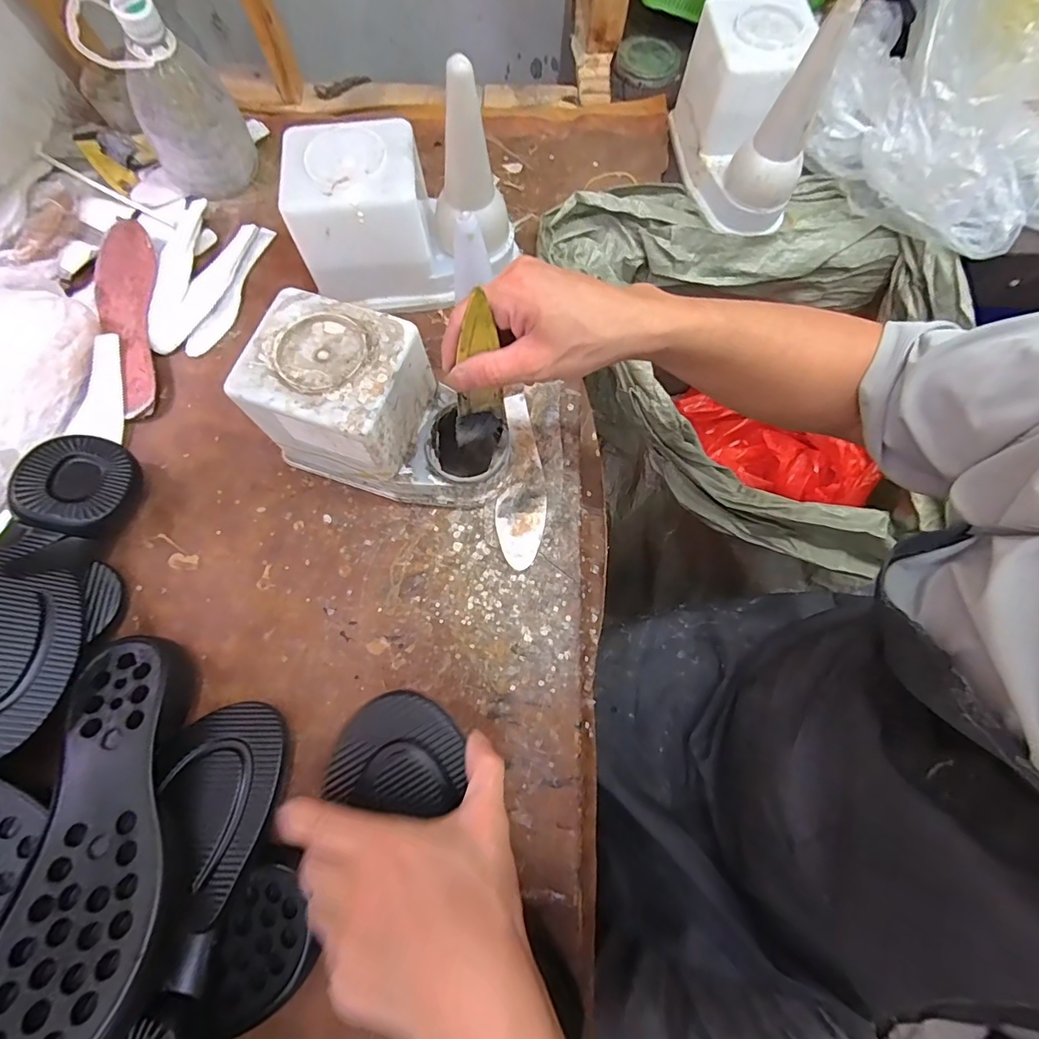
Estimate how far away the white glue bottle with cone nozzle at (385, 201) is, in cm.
43.3
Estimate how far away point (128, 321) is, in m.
0.469
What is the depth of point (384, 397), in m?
0.339
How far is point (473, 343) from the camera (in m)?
0.314
